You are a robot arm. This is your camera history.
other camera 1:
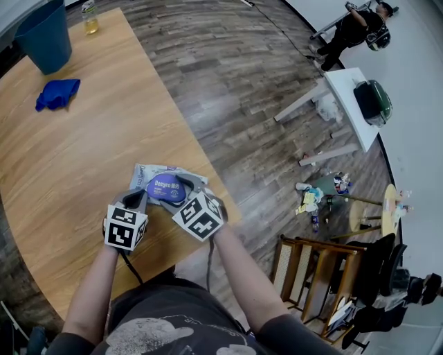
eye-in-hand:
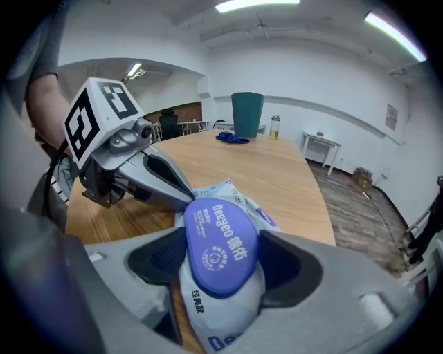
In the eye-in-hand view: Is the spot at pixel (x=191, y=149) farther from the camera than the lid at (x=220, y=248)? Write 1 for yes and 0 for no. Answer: 1
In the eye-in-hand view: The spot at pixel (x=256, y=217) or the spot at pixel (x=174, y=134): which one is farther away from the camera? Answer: the spot at pixel (x=174, y=134)
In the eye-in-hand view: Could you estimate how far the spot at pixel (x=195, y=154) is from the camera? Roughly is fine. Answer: 38 centimeters
